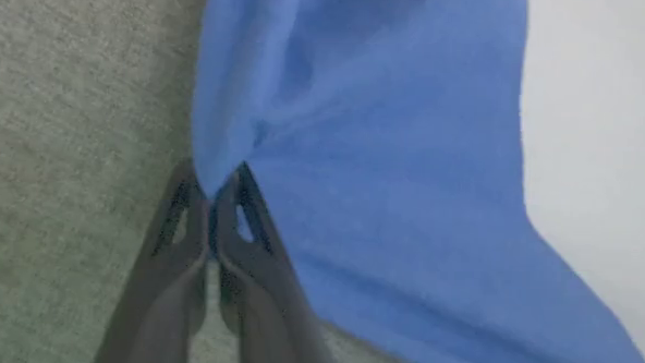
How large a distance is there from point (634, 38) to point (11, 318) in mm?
192

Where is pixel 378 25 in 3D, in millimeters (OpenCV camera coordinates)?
(12, -34, 121)

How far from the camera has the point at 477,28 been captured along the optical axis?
0.443ft

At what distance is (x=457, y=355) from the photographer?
0.468 feet

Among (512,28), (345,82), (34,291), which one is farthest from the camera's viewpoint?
(512,28)

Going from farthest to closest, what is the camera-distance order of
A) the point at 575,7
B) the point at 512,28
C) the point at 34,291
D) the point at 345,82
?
the point at 575,7
the point at 512,28
the point at 345,82
the point at 34,291

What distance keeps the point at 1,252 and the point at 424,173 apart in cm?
9.6

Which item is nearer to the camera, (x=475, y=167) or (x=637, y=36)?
(x=475, y=167)

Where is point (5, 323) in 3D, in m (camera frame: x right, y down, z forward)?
(-0.060, 0.028, 0.095)

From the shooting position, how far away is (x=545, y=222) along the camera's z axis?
16.5 cm

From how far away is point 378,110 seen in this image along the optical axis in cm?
12.6

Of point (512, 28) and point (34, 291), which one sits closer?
point (34, 291)

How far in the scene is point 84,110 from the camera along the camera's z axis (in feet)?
0.332

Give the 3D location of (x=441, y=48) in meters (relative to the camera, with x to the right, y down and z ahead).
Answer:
(0.027, -0.031, 0.130)

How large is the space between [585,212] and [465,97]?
0.196 ft

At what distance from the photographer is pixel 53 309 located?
0.099 meters

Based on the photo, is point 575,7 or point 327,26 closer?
point 327,26

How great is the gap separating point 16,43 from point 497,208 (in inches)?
4.73

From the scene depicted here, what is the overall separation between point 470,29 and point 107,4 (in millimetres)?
84

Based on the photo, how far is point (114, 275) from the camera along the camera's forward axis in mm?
105

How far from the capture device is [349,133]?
12.4cm

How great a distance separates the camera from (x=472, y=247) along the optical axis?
140 millimetres
